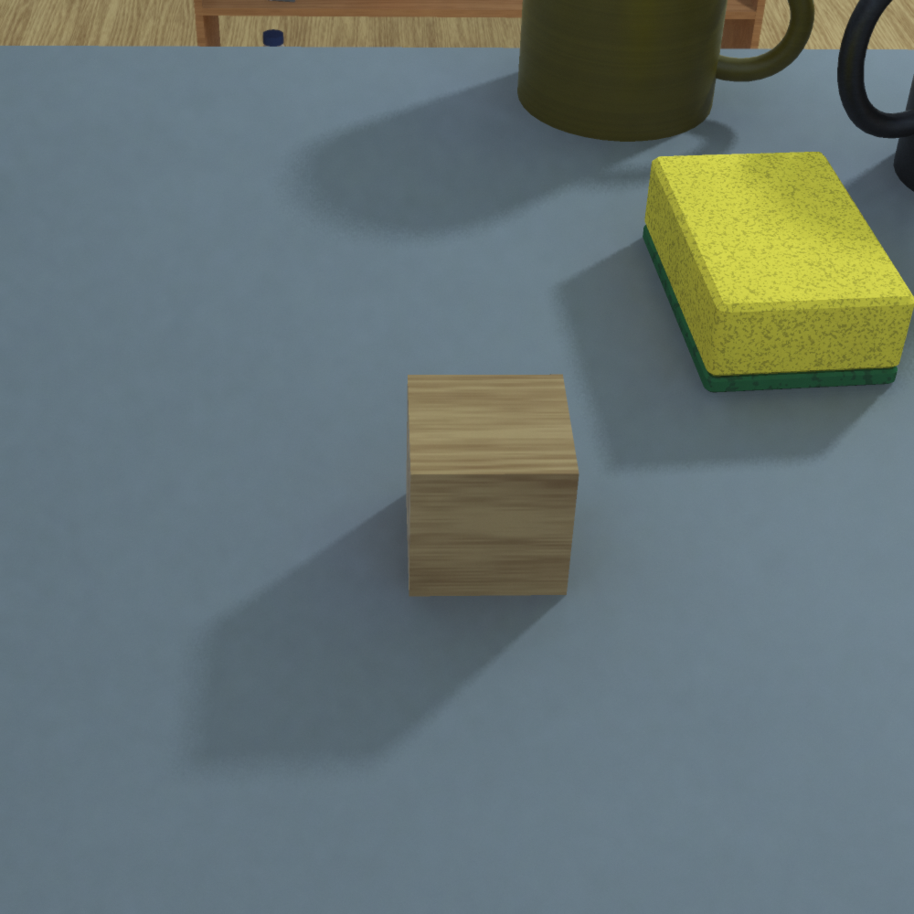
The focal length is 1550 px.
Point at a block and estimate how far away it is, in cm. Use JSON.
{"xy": [489, 484], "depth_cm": 41.0}
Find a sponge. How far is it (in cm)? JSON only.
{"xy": [773, 272], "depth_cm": 50.8}
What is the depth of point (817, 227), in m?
0.532
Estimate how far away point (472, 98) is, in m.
0.677
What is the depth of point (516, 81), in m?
0.691
